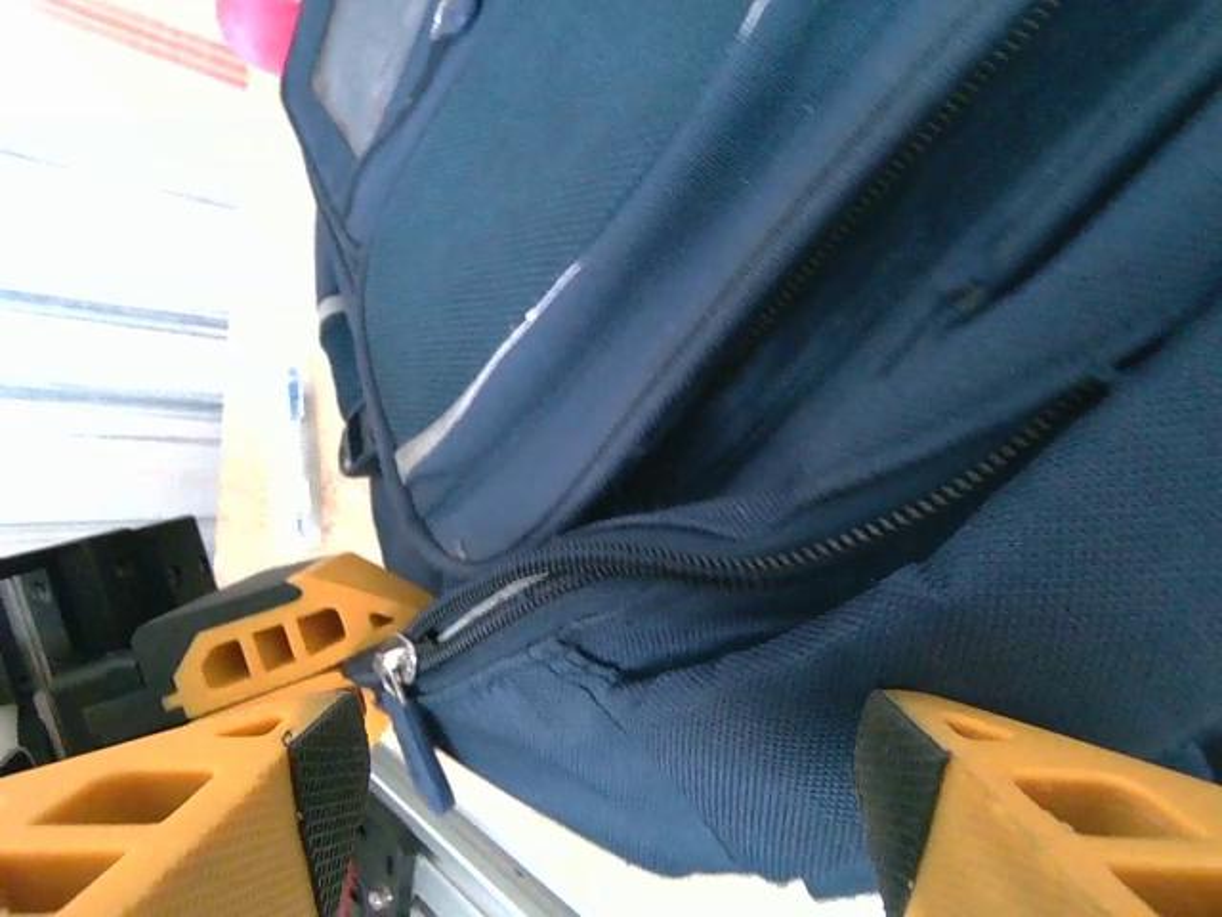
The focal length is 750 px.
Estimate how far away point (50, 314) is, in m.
0.592
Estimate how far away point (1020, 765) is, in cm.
7.1
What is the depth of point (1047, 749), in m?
0.074
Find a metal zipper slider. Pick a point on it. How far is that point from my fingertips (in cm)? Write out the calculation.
Where the fingertips would meet: pixel (612, 725), depth ~ 9.4 cm
Metal zipper slider: pixel (396, 663), depth ~ 15.3 cm
Forward = object depth - fingertip depth = 15.3 - 9.4 = 5.9 cm
Right of the fingertips ~ -4.3 cm
Down from the fingertips ~ 0.9 cm
Straight-line distance = sqrt(forward**2 + right**2 + down**2) = sqrt(5.9**2 + (-4.3)**2 + 0.9**2) = 7.4 cm
